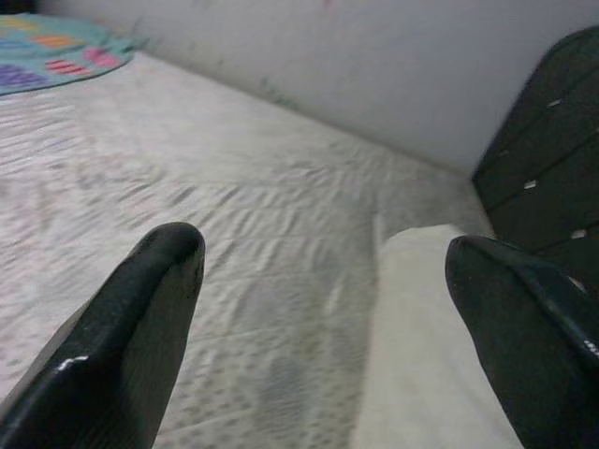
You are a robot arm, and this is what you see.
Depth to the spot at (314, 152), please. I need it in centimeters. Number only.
112.3

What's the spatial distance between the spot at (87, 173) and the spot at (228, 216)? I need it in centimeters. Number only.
26.9

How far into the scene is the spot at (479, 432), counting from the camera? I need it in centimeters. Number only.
31.2

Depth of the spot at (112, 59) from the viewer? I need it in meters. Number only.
1.230

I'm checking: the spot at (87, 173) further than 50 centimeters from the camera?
yes

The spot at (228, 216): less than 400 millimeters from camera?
no

